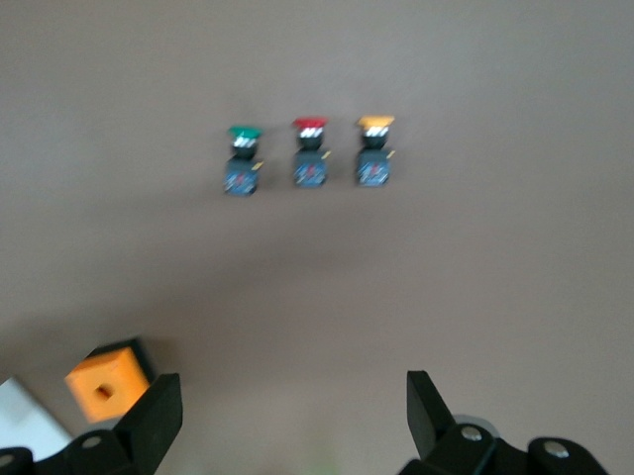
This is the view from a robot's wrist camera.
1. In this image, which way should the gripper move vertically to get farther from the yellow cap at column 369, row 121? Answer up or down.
down
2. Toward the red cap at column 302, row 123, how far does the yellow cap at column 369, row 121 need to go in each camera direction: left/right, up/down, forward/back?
left 3.0 in, then down 0.1 in, then back 0.0 in
